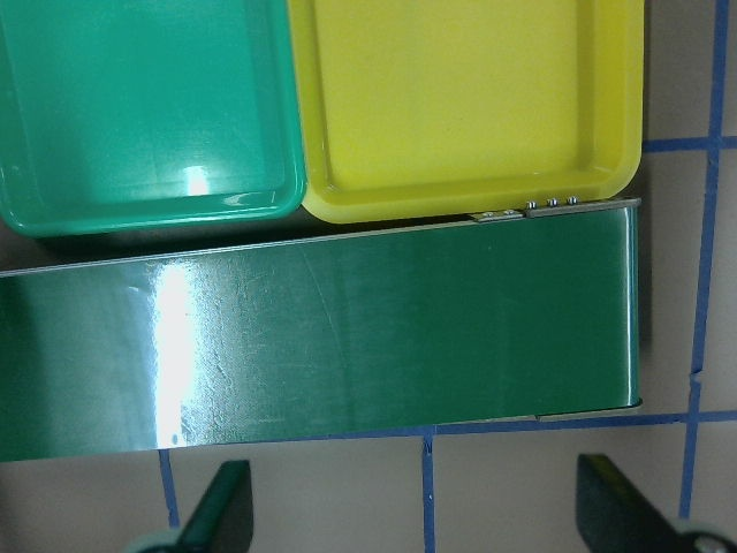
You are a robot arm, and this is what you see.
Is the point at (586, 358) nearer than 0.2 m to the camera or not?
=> Nope.
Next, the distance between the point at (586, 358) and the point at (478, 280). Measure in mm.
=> About 102 mm apart.
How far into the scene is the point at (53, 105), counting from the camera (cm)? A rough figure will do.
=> 42 cm, roughly.
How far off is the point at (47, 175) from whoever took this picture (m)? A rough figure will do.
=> The camera is 0.44 m from the point at (47, 175).
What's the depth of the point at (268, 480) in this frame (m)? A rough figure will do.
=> That's 0.50 m.
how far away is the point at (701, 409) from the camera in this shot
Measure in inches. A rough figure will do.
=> Close to 19 in.
